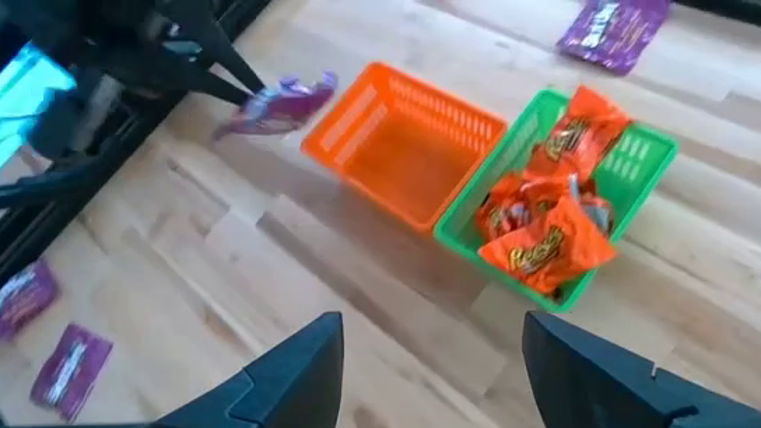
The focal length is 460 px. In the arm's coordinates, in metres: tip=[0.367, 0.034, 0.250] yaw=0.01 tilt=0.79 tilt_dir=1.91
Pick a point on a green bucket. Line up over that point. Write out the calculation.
Green bucket: at (567, 182)
Going straight down, the gripper lands at: (524, 402)
Error right in the image: about 0.046 m
Error up in the image: about 0.144 m
Image right, in the arm's axes = (cos(yaw), sin(yaw)) = (cos(0.01), sin(0.01)) = (1.000, 0.010)
Image up, in the arm's axes = (-sin(yaw), cos(yaw)) = (-0.010, 1.000)
Move = error right * image right + error up * image up = 0.046 * (1.000, 0.010) + 0.144 * (-0.010, 1.000) = (0.045, 0.144) m
Target = tip + move = (0.367, 0.034) + (0.045, 0.144) = (0.412, 0.178) m
Length of the move = sqrt(0.045^2 + 0.144^2) = 0.151 m
Lined up before the move (within 0.02 m)? 0.151 >= 0.02, so no
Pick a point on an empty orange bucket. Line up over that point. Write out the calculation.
Empty orange bucket: at (404, 133)
Going straight down, the gripper lands at: (524, 402)
Error right in the image: about -0.091 m
Error up in the image: about 0.255 m
Image right, in the arm's axes = (cos(yaw), sin(yaw)) = (cos(0.01), sin(0.01)) = (1.000, 0.010)
Image up, in the arm's axes = (-sin(yaw), cos(yaw)) = (-0.010, 1.000)
Move = error right * image right + error up * image up = -0.091 * (1.000, 0.010) + 0.255 * (-0.010, 1.000) = (-0.094, 0.254) m
Target = tip + move = (0.367, 0.034) + (-0.094, 0.254) = (0.273, 0.288) m
Length of the move = sqrt((-0.094)^2 + 0.254^2) = 0.271 m
Lined up before the move (within 0.02 m)? 0.271 >= 0.02, so no
